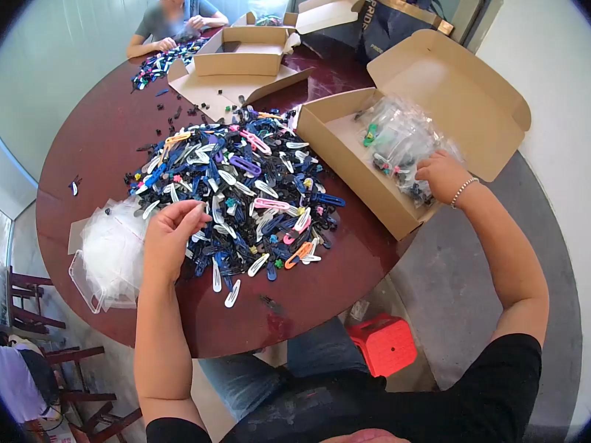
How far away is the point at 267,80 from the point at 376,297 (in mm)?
1280

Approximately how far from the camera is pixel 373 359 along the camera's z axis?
820 millimetres

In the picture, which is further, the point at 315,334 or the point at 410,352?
the point at 410,352

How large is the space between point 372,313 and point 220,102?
4.456 ft

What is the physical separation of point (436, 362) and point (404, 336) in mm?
419

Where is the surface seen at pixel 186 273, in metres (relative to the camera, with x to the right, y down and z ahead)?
(-0.183, 0.086, 0.342)

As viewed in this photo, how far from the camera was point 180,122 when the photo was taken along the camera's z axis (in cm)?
49.0

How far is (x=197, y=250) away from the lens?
0.352 m

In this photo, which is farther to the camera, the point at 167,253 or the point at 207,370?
the point at 207,370

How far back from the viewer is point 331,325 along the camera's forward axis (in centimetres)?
56.8

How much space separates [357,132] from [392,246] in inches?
11.09

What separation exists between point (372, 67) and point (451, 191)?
1.382 ft

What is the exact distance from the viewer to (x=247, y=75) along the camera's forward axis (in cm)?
57.9

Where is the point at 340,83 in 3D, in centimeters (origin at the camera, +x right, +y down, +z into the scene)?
(20.6, -64.8, 91.5)

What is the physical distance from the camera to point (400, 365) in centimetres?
82.2

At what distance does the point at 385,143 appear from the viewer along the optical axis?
459 millimetres

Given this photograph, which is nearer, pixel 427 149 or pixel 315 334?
pixel 427 149

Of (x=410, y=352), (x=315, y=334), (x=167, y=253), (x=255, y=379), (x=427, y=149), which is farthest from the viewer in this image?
(x=410, y=352)

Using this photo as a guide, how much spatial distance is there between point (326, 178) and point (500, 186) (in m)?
0.442

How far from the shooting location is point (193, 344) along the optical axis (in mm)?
319

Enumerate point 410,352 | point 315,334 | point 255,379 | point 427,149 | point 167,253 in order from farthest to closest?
point 410,352, point 315,334, point 255,379, point 427,149, point 167,253

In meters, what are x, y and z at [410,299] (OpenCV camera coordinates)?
(0.628, 0.433, 1.085)

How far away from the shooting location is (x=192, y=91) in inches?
21.26
